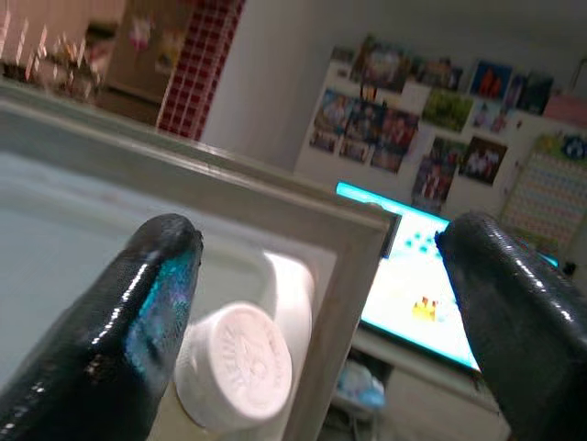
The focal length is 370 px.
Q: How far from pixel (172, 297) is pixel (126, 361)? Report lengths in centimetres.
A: 1.8 centimetres.
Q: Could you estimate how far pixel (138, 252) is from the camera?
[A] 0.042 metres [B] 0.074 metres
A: B
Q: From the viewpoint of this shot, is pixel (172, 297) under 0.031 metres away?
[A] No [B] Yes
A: A
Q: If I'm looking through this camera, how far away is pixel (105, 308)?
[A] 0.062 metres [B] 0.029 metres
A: A
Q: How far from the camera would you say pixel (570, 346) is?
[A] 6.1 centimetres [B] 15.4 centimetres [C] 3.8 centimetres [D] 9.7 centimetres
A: A
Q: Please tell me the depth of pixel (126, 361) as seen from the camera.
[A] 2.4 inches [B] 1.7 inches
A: A
